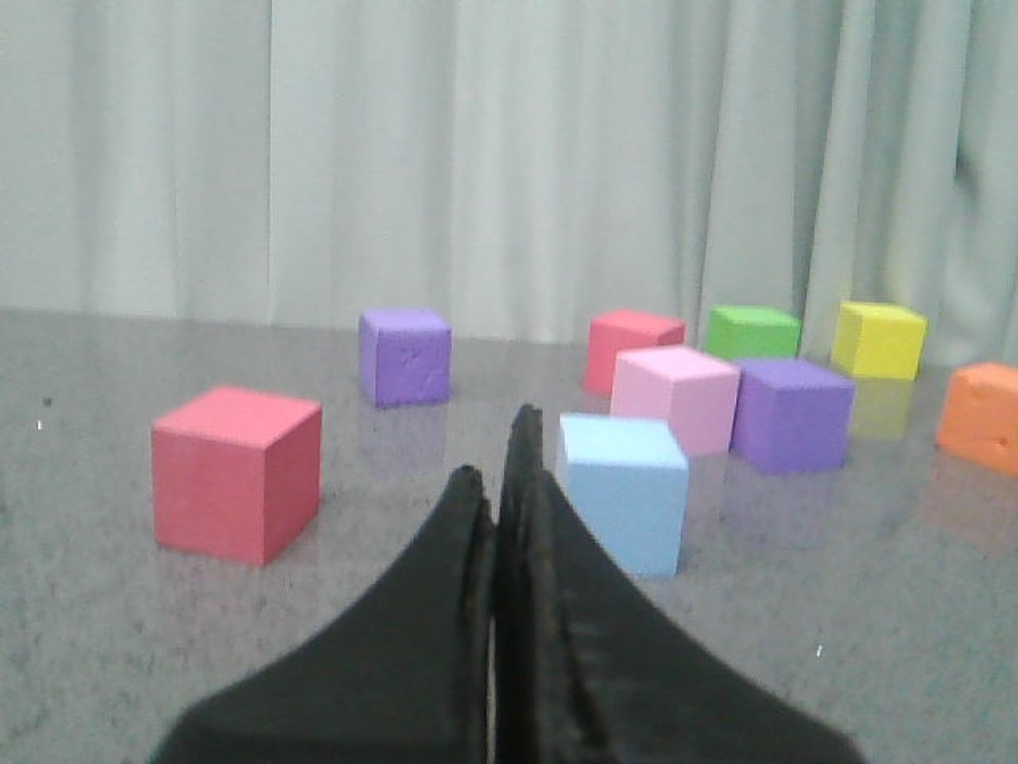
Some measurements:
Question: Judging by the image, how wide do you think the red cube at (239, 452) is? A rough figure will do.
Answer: The red cube at (239, 452): about 8cm.

